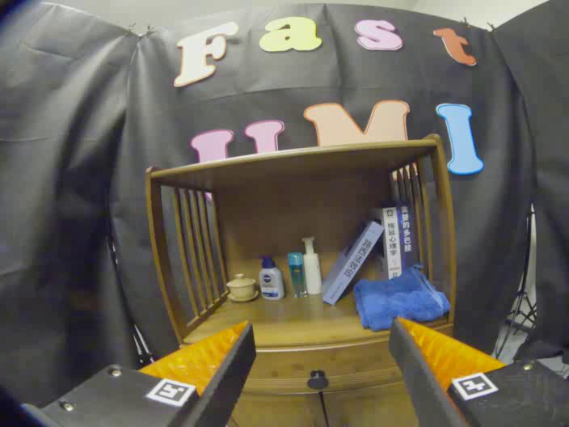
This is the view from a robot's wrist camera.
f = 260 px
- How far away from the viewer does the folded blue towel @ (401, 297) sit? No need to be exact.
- Roughly 458mm.
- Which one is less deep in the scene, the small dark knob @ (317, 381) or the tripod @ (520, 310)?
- The small dark knob, I think.
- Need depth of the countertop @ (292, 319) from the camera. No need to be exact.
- Looks like 561mm.
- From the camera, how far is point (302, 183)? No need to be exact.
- That's 796mm.
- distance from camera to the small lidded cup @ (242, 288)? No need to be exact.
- Somewhere near 708mm.
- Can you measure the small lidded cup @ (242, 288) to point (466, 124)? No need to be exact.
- Somewhere around 1031mm.
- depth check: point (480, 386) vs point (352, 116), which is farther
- Probably point (352, 116).
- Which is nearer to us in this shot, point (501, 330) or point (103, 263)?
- Point (103, 263), by the look of it.
